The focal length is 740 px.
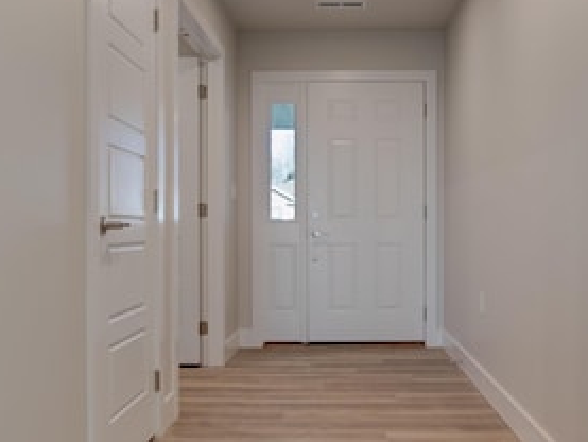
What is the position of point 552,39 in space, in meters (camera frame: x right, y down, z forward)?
(0.96, -0.67, 2.71)

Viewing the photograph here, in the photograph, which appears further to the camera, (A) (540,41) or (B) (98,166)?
(A) (540,41)

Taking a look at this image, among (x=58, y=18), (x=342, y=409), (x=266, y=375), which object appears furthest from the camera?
(x=266, y=375)

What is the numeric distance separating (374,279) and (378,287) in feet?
0.24

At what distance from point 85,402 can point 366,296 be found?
363cm

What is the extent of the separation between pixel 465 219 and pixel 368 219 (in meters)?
1.13

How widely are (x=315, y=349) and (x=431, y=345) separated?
0.91 meters

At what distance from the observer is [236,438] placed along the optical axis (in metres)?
3.21

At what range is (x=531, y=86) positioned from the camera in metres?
3.02

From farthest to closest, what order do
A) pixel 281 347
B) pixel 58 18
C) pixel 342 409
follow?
pixel 281 347, pixel 342 409, pixel 58 18

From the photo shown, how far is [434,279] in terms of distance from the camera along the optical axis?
5.67 metres

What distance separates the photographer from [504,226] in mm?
3566

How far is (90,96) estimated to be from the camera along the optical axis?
2.33 meters

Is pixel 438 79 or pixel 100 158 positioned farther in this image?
pixel 438 79

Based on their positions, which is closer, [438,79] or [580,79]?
[580,79]

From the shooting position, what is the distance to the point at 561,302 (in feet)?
8.44

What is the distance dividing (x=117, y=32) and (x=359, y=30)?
3.32m

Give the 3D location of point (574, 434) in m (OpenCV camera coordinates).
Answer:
(0.93, 0.71, 2.42)

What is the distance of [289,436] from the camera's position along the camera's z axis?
10.6ft

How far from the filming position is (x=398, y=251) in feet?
18.7

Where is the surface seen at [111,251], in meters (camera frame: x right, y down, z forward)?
(-0.63, 0.11, 2.54)

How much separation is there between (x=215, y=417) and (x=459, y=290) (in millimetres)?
2084

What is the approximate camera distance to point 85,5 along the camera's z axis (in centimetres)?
232
